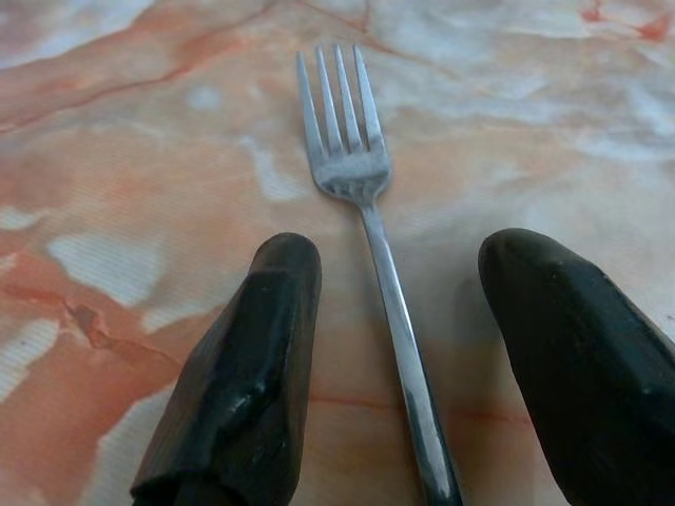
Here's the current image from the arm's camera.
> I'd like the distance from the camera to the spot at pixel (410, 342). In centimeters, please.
9.5 cm.
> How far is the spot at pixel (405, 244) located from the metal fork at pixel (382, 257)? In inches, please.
0.3 in.
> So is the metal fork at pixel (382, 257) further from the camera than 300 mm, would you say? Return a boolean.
False
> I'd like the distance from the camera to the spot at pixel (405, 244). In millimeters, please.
112 mm.
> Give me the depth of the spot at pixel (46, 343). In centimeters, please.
10.1 cm.
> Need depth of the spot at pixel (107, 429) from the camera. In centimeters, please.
9.0 cm.
